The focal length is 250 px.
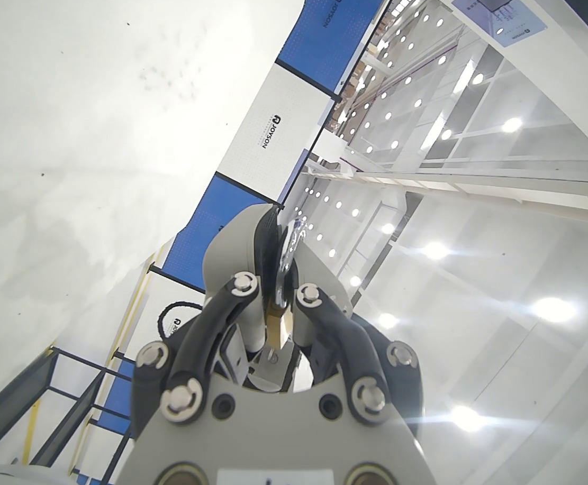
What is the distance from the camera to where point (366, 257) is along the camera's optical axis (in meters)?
9.482

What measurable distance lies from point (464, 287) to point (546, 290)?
1.709m

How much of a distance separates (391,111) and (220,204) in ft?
28.231

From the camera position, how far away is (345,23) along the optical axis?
2.608m

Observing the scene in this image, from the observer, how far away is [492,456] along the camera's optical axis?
5.552 metres

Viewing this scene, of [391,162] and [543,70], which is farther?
[391,162]

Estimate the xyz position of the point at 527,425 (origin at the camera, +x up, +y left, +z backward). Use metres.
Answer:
(-3.920, -4.998, -5.189)

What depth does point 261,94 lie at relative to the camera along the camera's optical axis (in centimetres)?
272.5

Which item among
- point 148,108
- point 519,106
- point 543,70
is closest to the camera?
point 148,108

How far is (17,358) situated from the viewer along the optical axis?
0.611ft

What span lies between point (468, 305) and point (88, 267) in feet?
26.669

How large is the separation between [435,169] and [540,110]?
8.561 ft

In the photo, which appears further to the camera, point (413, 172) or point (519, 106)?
point (413, 172)

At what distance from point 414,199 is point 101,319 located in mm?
8736

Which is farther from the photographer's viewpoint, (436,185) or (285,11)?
(436,185)

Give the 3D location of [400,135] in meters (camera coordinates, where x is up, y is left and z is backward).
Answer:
(3.649, -3.637, -8.548)

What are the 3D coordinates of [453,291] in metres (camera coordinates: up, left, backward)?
(-1.339, -4.346, -6.987)

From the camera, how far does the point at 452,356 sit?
22.065 ft

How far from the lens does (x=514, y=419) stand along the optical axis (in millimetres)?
5411

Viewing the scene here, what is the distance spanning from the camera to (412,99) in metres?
8.308

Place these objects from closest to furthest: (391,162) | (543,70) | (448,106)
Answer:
(543,70) < (448,106) < (391,162)

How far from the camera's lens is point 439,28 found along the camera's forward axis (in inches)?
300.47

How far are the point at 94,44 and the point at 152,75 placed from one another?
0.060 m
